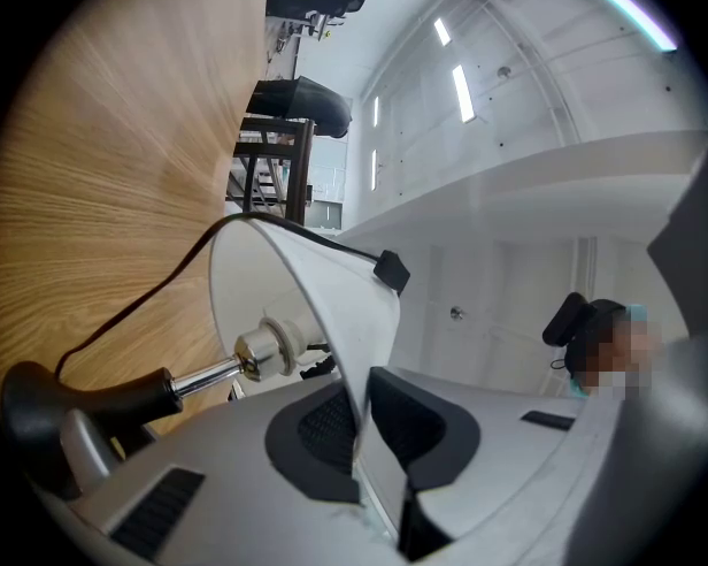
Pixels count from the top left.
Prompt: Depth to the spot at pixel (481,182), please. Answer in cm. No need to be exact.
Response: 108 centimetres

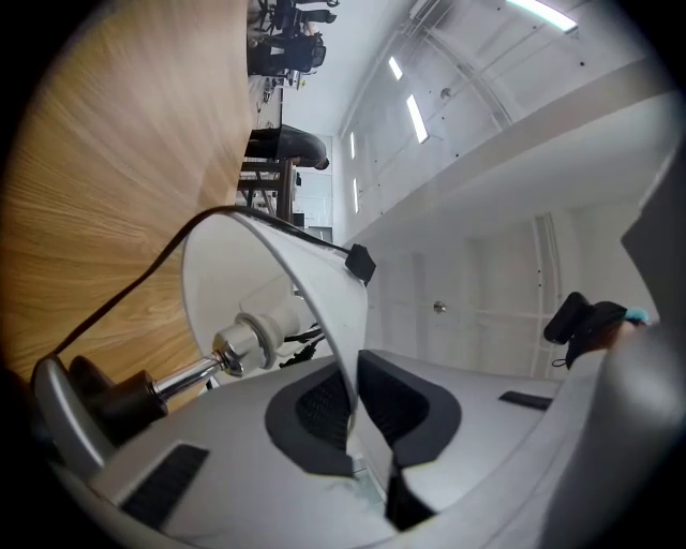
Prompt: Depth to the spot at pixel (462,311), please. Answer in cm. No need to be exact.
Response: 236 centimetres

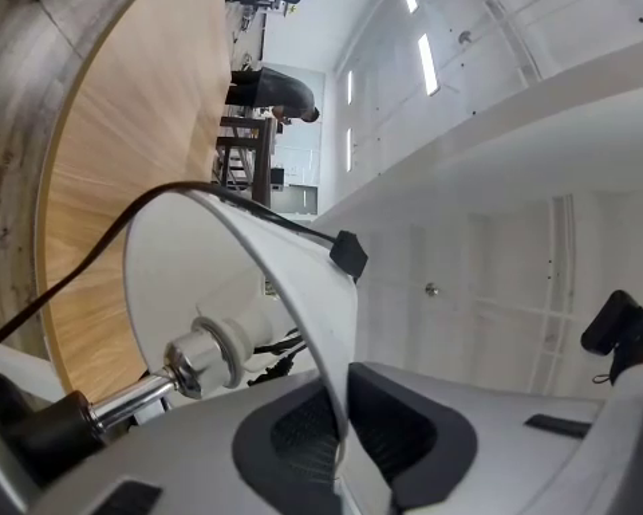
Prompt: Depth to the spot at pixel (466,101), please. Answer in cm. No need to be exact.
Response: 221 centimetres

